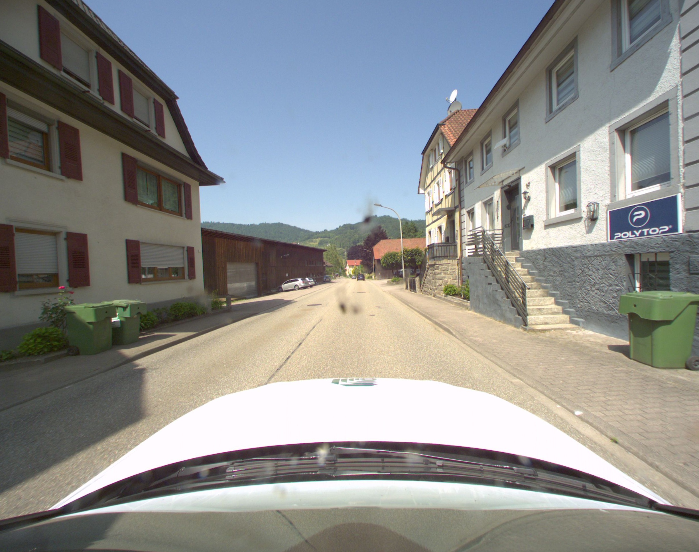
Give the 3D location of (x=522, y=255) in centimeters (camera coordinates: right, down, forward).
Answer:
(533, -62, 849)

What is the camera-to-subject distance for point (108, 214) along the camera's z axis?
883cm

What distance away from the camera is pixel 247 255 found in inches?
1308

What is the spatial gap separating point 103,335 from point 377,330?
20.9ft

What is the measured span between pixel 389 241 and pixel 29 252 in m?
60.1

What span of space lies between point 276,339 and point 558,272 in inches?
288

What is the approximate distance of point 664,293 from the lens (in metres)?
3.91

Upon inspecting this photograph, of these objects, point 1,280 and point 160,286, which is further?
point 160,286

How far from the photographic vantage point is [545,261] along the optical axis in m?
7.50

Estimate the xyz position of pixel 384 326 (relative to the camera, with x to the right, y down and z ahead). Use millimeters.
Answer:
(1021, 1463, 8144)

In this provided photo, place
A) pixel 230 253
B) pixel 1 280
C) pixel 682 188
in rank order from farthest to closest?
pixel 230 253 > pixel 1 280 > pixel 682 188

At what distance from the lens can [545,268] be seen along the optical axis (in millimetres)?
7512

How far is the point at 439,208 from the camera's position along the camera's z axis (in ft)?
47.7

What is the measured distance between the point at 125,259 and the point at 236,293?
2273 centimetres

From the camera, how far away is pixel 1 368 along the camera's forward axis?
16.9ft

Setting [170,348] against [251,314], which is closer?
[170,348]

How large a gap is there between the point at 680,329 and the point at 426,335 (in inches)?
161

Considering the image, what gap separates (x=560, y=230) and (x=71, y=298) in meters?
13.1

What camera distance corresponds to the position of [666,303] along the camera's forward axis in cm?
382

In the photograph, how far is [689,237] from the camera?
414 cm

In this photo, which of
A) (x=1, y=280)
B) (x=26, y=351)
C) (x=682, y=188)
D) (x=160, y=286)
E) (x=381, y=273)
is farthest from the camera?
(x=381, y=273)

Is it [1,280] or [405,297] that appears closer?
[1,280]

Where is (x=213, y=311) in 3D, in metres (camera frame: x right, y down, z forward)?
(-6.09, 1.58, 12.40)
